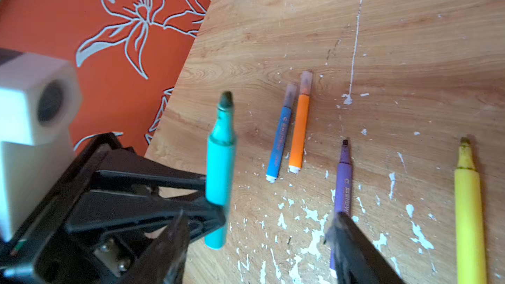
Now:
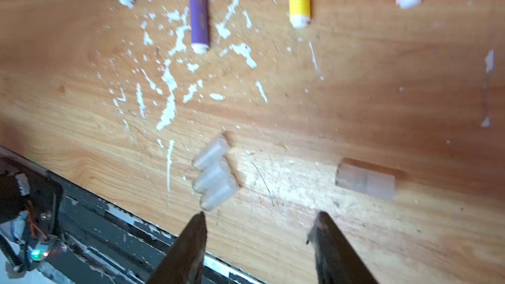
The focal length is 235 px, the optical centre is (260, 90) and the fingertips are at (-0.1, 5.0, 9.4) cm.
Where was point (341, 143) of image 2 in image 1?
out of view
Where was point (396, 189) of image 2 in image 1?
out of view
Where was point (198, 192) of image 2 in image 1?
out of view
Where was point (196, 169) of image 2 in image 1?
out of view
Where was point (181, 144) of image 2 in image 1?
out of view
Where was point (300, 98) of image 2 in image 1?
out of view
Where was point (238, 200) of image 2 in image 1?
out of view
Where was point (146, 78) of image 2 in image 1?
[273, 261]
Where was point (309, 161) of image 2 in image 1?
out of view
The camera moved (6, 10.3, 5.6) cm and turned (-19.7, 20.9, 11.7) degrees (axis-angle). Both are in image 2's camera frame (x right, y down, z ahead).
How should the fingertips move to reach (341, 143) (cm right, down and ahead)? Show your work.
Match in image 1: out of view, so can't triangulate
Depth ≈ 17.1 cm
Right of the camera ≈ 5.9 cm
Down from the camera ≈ 3.6 cm
From the fingertips = (right, down, depth) − fingertips = (5.9, 3.6, 17.1) − (-0.1, 5.0, 9.4) = (6.0, -1.4, 7.7) cm
Between the fingers? no
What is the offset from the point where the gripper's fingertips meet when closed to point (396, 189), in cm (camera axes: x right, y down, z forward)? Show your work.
Match in image 1: out of view, so can't triangulate
Depth ≈ 15.5 cm
Right of the camera ≈ 9.0 cm
Down from the camera ≈ 6.1 cm
From the fingertips = (right, down, depth) − fingertips = (9.0, 6.1, 15.5) − (-0.1, 5.0, 9.4) = (9.1, 1.1, 6.1) cm
Between the fingers? no
